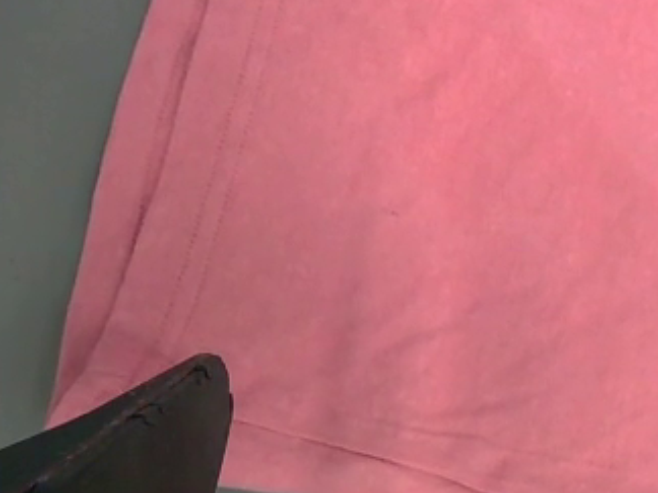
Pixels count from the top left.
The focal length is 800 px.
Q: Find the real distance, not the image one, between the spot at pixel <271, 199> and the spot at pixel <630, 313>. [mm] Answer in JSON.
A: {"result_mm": 126}
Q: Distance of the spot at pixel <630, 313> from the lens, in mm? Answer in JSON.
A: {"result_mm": 261}
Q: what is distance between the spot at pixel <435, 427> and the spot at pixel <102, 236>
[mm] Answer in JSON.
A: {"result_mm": 117}
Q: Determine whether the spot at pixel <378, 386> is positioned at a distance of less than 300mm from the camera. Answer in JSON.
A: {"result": true}
